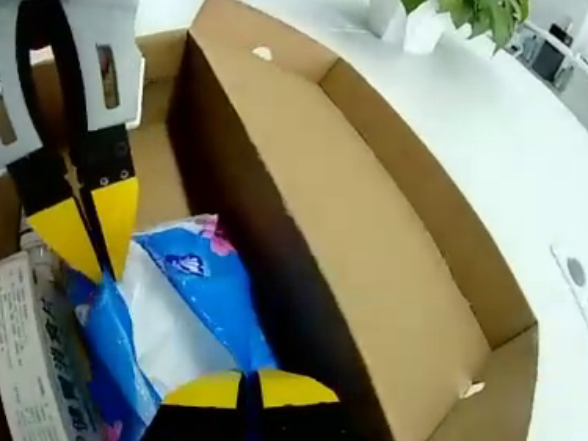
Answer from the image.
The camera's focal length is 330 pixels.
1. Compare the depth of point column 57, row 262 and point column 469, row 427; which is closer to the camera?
point column 469, row 427
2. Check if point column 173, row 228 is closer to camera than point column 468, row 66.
yep
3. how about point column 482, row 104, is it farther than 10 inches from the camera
yep
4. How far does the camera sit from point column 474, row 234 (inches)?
about 8.4 inches
